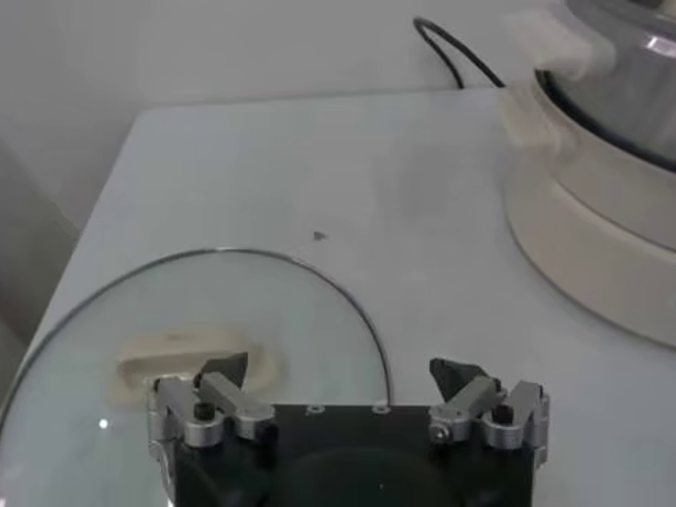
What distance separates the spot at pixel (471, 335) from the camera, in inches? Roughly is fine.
15
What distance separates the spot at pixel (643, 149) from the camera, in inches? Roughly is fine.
11
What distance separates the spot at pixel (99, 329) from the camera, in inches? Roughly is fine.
14
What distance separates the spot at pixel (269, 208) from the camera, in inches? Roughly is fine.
19
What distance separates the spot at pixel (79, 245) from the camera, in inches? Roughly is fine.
18
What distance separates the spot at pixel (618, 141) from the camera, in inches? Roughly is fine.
12
